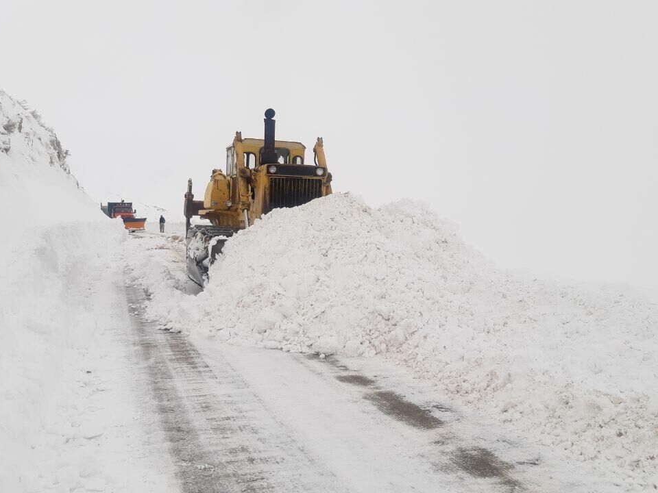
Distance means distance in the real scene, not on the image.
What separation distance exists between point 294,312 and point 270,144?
6504mm

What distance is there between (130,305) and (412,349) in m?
6.41

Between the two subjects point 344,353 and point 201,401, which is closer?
point 201,401

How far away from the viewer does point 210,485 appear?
12.1 ft

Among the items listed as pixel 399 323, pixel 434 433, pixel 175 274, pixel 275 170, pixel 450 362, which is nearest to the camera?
pixel 434 433

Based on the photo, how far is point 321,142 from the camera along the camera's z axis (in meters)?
14.0

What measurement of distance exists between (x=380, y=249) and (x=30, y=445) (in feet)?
19.4

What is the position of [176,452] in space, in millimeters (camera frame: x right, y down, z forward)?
(-1209, 1631, 4180)

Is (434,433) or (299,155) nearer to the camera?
(434,433)

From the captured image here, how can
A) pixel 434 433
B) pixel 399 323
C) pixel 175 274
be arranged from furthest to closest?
pixel 175 274
pixel 399 323
pixel 434 433

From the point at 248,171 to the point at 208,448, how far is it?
938cm

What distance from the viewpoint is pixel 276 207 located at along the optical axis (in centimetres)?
1227

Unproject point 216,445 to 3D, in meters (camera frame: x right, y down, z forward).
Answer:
(-0.92, 1.62, 4.30)

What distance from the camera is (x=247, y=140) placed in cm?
1349

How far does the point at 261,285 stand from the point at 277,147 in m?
5.83

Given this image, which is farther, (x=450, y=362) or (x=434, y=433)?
(x=450, y=362)

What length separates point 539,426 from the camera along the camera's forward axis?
15.4 feet

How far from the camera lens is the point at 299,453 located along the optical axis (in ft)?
13.7

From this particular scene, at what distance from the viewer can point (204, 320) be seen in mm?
8540

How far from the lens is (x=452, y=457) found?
13.8 ft

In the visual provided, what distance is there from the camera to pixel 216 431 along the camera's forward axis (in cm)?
458

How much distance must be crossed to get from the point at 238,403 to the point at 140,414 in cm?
93

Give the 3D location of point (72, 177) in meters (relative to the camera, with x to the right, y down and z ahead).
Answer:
(-16.06, -4.33, 32.97)
